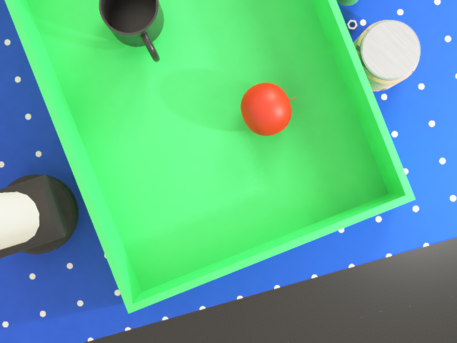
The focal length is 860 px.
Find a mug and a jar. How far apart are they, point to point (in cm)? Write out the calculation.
Mug: at (133, 21), depth: about 122.4 cm
Jar: at (388, 53), depth: about 111.0 cm
Offset across the image: about 34.8 cm
Depth offset = 122.4 - 111.0 = 11.4 cm
Straight-line distance = sqrt(offset across the image^2 + depth offset^2) = sqrt(34.8^2 + 11.4^2) = 36.6 cm
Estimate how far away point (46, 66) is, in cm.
117.6
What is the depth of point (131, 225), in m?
1.225
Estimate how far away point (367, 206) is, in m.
1.159
